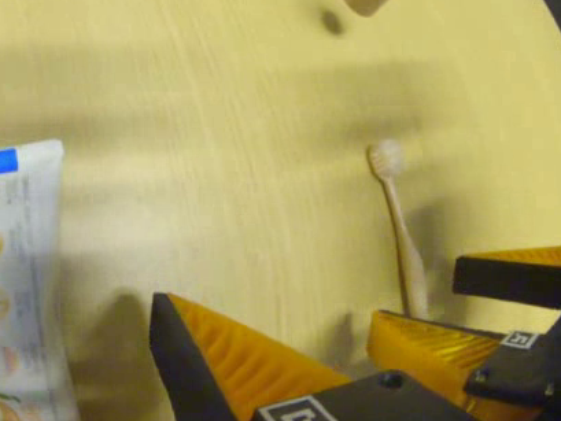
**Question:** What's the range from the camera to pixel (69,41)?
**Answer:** 183 mm.

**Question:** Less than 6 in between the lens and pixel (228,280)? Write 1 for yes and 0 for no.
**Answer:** 0

